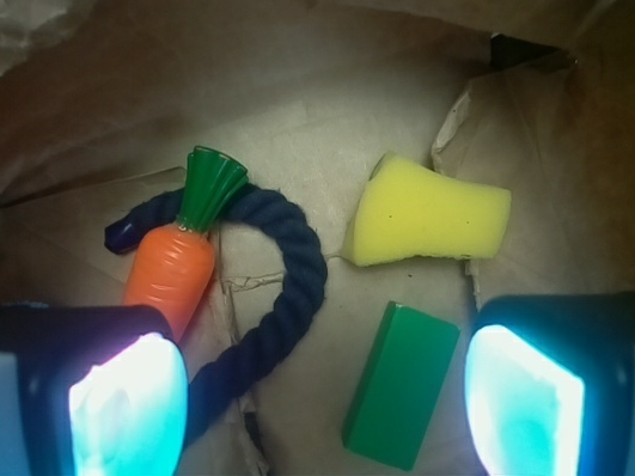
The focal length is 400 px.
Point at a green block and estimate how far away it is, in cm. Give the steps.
Pixel: (409, 359)
Edges: (363, 373), (437, 400)
Apparent size = √((437 - 363)² + (400 - 373)²) = 79 px
Physical size ≈ 3.1 cm
Depth = focal length × physical size / apparent size = 400 × 3.1 / 79 = 15.7 cm
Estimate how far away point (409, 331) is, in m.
0.158
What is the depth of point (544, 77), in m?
0.167
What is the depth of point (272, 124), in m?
0.177
